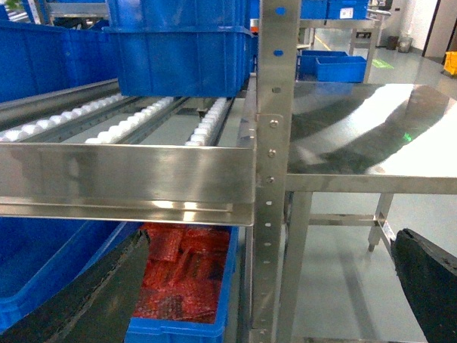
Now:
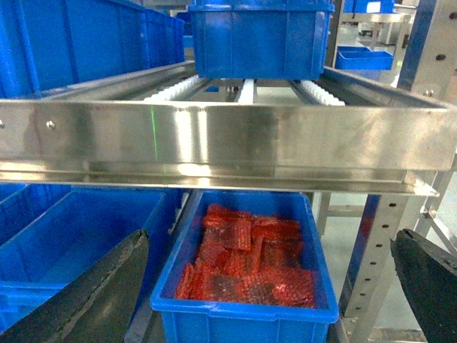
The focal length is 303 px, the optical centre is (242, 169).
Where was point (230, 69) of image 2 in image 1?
[149, 88]
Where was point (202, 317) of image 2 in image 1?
hidden
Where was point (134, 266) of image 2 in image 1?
on the gripper
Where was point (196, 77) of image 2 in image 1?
[119, 95]
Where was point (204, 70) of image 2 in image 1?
[126, 88]
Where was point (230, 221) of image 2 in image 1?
[163, 232]
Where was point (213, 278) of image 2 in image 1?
hidden
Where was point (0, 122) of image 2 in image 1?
out of view
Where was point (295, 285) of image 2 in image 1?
[203, 298]
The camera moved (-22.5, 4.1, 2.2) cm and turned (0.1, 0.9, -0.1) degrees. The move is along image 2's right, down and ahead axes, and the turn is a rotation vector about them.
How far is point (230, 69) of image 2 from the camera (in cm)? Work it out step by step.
In image 1: (149, 88)
Lens distortion: small
With the camera's turn undone = (149, 88) rotated by (-0.1, -0.9, 0.1) degrees = (144, 88)
Parallax in x = 144 − 230 = -86 px
Pixels from centre = 144 − 242 = -98 px
Depth = (focal length × move right − pixels from centre × move ahead) ÷ parallax = (303 × (-22.5) − (-98) × 2.2) ÷ (-86) = (-6817.5 − (-215.6)) ÷ (-86) = -6601.9 ÷ (-86) = 76.8 cm
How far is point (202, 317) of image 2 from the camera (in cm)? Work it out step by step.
In image 1: hidden, so can't triangulate
Depth by eye ≈ 55.4 cm
